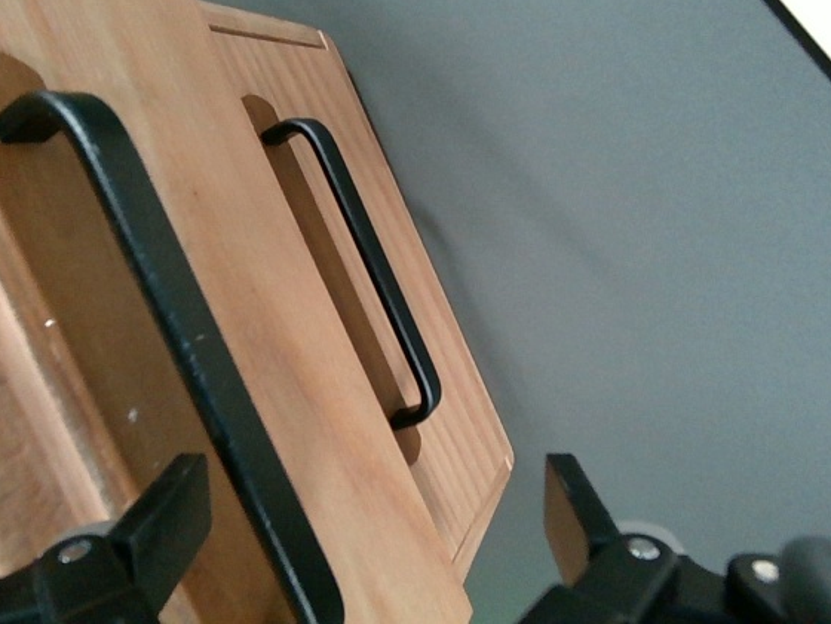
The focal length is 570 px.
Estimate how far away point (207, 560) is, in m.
0.150
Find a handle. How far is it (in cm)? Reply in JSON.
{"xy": [37, 115], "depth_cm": 13.9}
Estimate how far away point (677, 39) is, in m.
0.323
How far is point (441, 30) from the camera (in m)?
0.376
